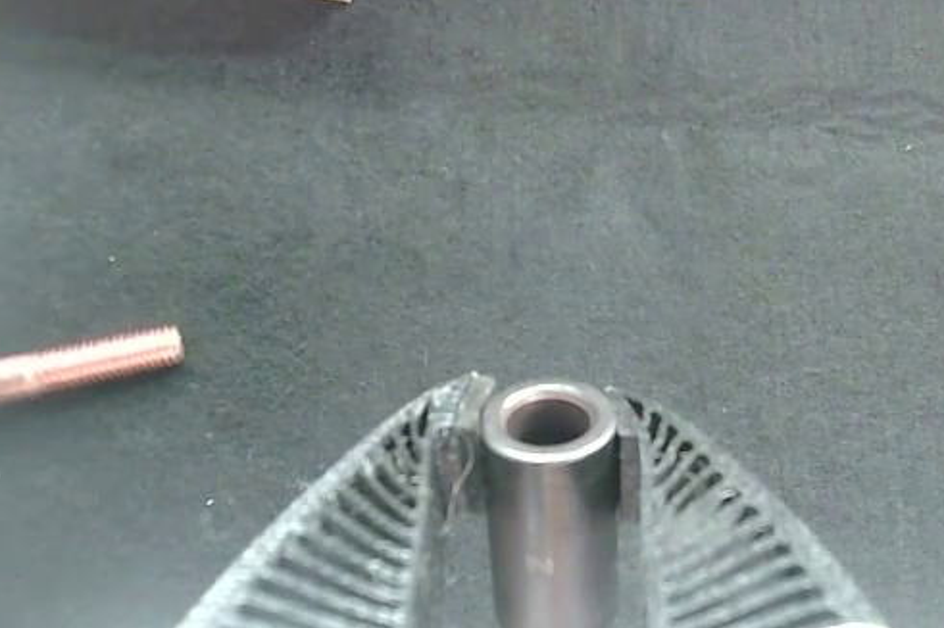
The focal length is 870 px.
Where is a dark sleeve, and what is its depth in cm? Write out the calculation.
Location: (545, 534)
Edges: (487, 519), (618, 519)
Apparent span = 618 - 487 = 131 px
Real span ≈ 1.8 cm
Distance from the camera = focal length · real span / apparent span = 870 · 1.8 / 131 = 12.0 cm
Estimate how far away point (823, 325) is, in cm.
25.0
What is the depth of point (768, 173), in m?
0.260
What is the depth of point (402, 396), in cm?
22.2
